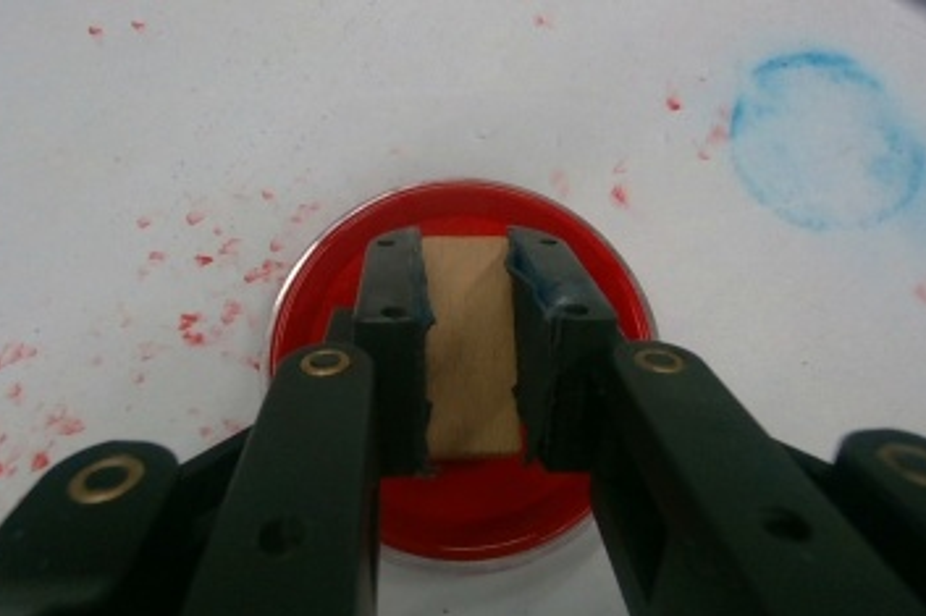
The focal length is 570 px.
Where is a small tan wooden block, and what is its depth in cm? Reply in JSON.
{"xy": [468, 342], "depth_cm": 10.4}
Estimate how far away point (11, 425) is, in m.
0.126
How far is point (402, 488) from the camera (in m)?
0.107
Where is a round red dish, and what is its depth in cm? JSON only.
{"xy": [483, 512], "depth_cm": 10.6}
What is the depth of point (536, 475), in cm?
10.7
